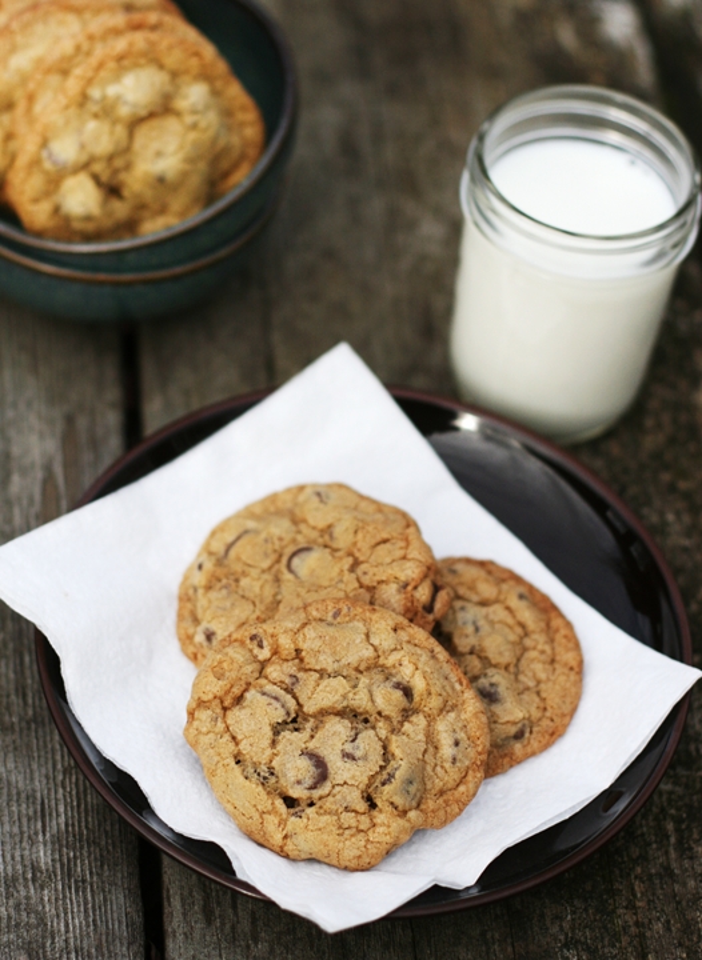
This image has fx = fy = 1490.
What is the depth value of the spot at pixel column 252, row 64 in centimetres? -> 59.4
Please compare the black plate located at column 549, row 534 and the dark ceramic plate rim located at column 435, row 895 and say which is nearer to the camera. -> dark ceramic plate rim
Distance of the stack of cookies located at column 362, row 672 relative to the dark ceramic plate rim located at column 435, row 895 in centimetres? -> 6.4
